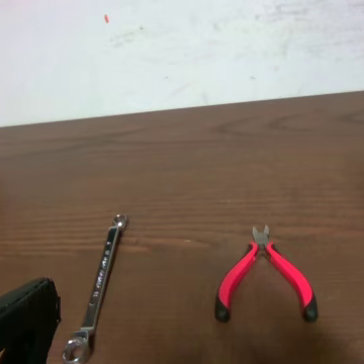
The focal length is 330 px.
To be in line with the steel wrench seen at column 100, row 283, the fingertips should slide 10.9 cm left.
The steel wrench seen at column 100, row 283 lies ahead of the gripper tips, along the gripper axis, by 15.9 cm.
